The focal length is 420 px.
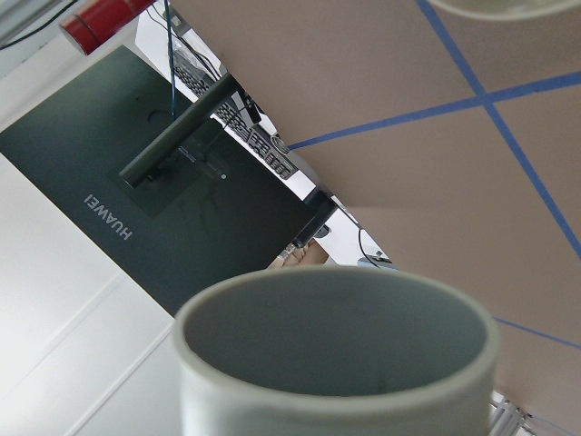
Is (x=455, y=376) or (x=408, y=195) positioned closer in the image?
(x=455, y=376)

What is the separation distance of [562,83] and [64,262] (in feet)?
8.118

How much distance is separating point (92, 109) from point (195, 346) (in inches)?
31.59

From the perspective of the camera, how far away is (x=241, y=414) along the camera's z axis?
85 mm

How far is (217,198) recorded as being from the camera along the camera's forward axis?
0.785 metres

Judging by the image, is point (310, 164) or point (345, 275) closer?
point (345, 275)

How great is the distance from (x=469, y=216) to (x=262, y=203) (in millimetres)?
401

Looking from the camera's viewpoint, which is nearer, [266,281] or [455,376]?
[455,376]

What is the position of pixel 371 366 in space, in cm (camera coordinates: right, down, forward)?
(2.8, 5.3, 14.8)

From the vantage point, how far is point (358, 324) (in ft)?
0.487

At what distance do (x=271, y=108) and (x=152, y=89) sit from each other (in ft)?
1.016

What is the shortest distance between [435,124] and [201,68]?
0.742 metres

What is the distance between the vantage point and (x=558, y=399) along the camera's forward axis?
2.465 feet

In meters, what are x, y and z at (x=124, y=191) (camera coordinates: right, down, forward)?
(-0.303, -0.046, 0.762)

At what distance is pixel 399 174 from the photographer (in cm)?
54.4

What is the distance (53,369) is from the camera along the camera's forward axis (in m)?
2.294

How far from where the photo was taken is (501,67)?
1.040 feet

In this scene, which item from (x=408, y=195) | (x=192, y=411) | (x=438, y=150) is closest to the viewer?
(x=192, y=411)

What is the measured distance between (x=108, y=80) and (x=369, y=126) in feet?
1.890

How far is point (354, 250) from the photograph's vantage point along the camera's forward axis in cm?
127.6

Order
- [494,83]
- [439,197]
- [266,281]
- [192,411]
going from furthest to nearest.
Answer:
[439,197] > [494,83] > [266,281] > [192,411]

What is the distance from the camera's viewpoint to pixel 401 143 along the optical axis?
1.592 ft

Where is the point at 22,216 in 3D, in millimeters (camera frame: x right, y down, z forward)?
(-1410, 0, 2193)
